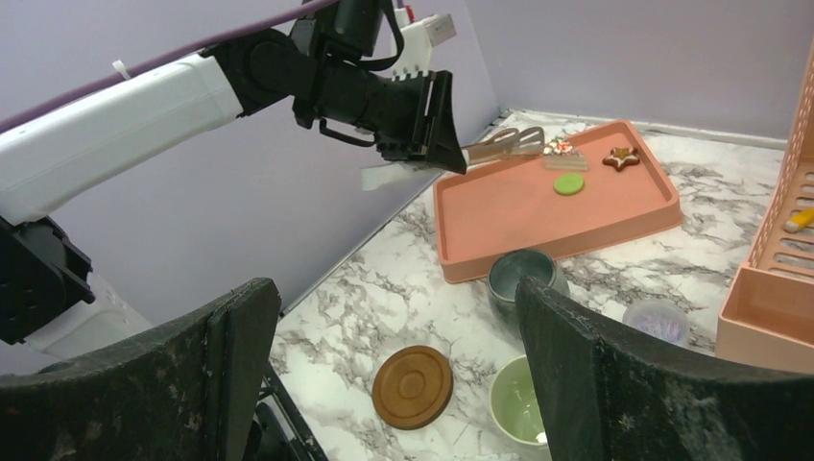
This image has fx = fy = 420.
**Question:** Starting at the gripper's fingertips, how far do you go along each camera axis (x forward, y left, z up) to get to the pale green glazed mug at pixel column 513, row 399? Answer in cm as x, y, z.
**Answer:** (27.2, -11.1, -14.9)

